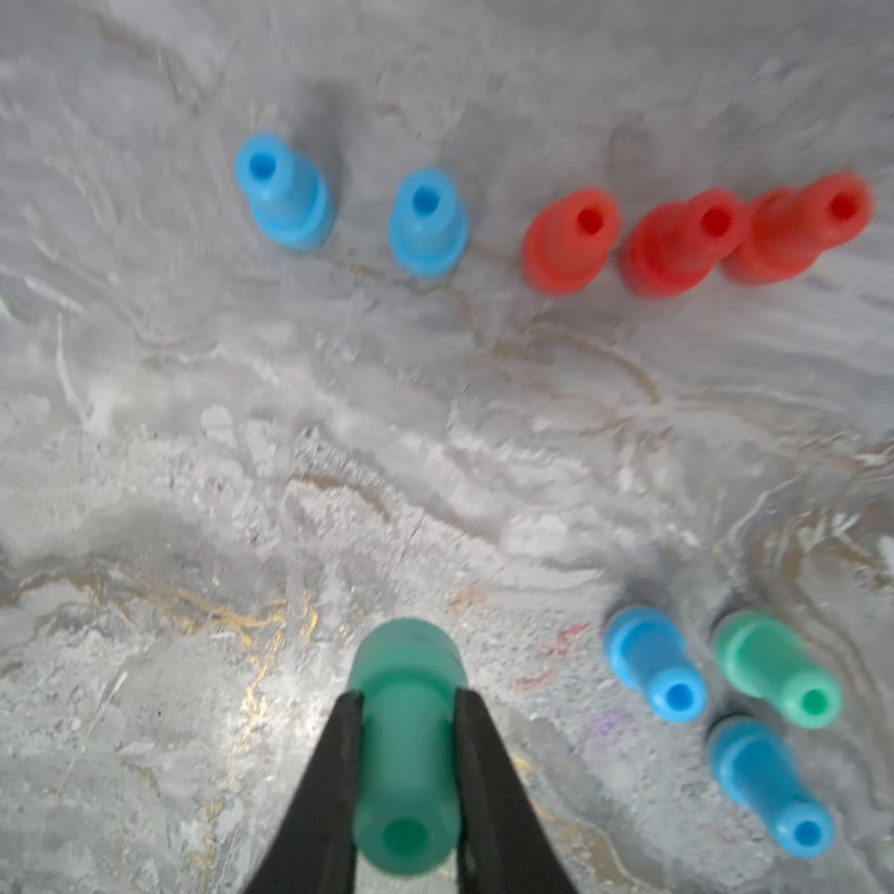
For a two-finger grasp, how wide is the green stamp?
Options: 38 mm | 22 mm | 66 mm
22 mm

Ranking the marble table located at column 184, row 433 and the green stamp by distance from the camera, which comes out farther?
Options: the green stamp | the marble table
the marble table

